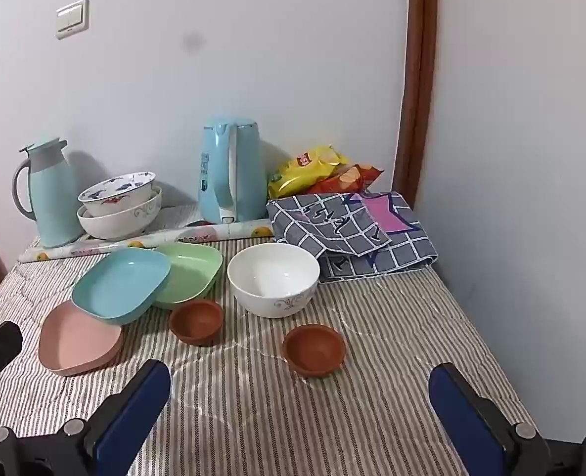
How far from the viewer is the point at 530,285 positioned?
1.251 ft

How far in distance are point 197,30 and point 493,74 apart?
601mm

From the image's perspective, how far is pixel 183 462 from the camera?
0.739 feet

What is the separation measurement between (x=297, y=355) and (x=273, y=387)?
48 millimetres

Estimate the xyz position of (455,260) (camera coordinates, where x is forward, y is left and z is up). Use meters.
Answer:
(0.609, -0.360, -0.041)

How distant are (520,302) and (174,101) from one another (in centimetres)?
80.0

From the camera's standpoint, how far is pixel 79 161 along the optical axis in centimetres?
60.8

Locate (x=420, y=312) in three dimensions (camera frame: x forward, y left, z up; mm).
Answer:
(417, -191, -108)

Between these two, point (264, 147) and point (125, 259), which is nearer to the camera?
point (125, 259)

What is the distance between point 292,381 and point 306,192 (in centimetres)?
42.5

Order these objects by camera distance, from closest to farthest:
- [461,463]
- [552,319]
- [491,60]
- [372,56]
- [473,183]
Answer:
[461,463], [552,319], [491,60], [473,183], [372,56]

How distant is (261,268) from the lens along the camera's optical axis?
448 millimetres

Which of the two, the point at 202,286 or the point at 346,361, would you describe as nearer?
the point at 346,361

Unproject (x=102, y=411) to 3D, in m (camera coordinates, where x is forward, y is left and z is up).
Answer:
(0.065, 0.056, -0.048)

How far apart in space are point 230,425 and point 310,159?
1.785 feet

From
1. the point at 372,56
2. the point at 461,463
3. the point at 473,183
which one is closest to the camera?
the point at 461,463

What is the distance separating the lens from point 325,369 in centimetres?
31.8

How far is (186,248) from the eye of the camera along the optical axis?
0.507 m

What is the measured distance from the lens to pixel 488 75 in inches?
16.68

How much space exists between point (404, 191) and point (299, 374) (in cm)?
61.3

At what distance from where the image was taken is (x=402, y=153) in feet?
2.414

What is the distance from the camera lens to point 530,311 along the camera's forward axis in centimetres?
37.8

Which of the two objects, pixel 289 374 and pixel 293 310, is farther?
pixel 293 310
